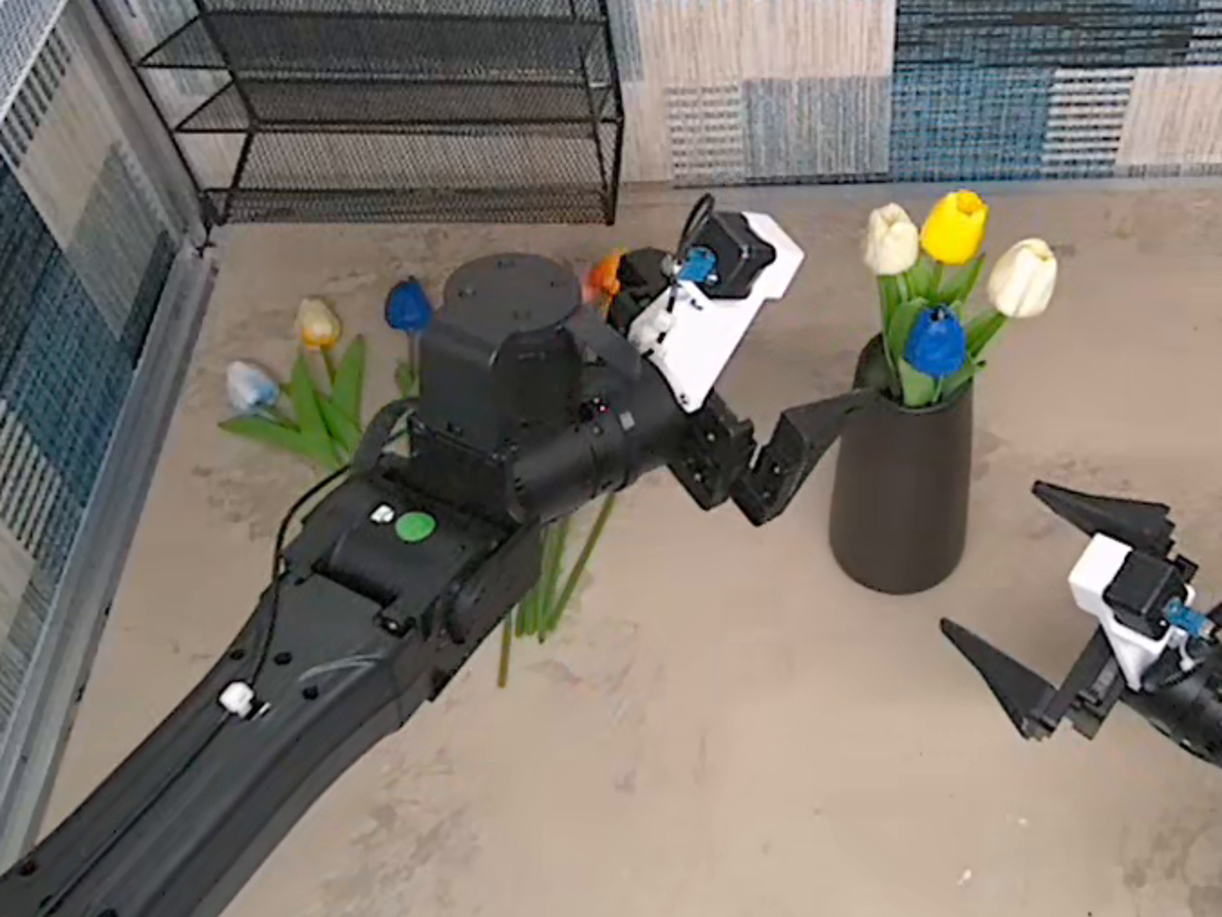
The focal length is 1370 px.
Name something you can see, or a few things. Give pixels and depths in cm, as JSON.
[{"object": "cream white tulip", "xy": [1024, 281], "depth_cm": 76.0}, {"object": "yellow tulip", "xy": [955, 226], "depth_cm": 78.9}, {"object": "black wire mesh shelf", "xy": [346, 17], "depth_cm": 112.8}]
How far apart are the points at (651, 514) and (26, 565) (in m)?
0.456
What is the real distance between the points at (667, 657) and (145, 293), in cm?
59.9
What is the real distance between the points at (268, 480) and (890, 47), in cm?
61.3
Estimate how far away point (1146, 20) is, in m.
1.159
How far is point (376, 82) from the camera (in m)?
1.178
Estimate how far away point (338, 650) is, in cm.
50.8
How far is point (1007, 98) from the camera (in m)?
1.221
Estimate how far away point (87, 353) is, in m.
1.091
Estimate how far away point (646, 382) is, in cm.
64.5
